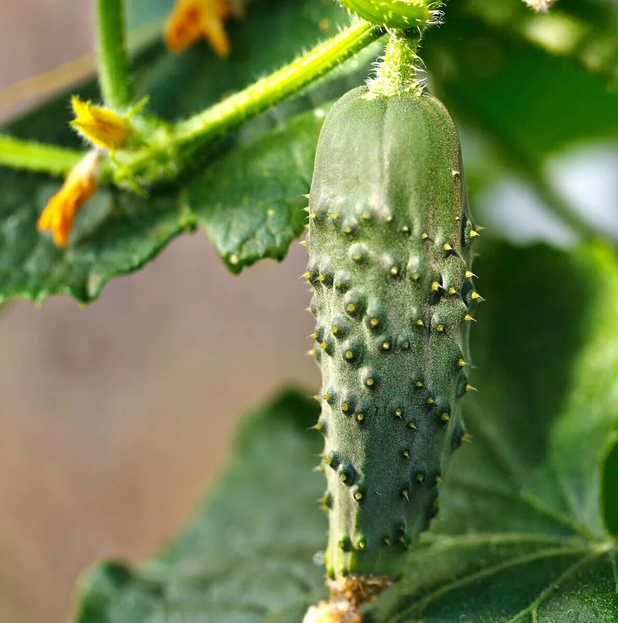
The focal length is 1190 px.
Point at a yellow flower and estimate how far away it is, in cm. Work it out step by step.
Position in the image: (70, 199)
Endpoints: (52, 235), (98, 152)
Span in the image = sqrt((98 - 52)^2 + (235 - 152)^2) = 95 px
Physical span ≈ 2.3 cm
Depth = focal length * physical span / span in the image = 1190 * 2.3 / 95 = 28.8 cm
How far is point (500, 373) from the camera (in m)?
0.326
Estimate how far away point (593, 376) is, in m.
0.312
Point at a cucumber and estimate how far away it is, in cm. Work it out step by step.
Position in the image: (387, 318)
Endpoints: (380, 572), (395, 97)
Span in the image = sqrt((395 - 380)^2 + (572 - 97)^2) = 475 px
Physical span ≈ 8.8 cm
Depth = focal length * physical span / span in the image = 1190 * 8.8 / 475 = 22.0 cm
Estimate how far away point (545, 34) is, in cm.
30.5
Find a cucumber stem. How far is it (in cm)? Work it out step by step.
Position in the image: (398, 65)
Endpoints: (387, 96), (413, 28)
Span in the image = sqrt((413 - 387)^2 + (96 - 28)^2) = 73 px
Physical span ≈ 1.4 cm
Depth = focal length * physical span / span in the image = 1190 * 1.4 / 73 = 22.8 cm
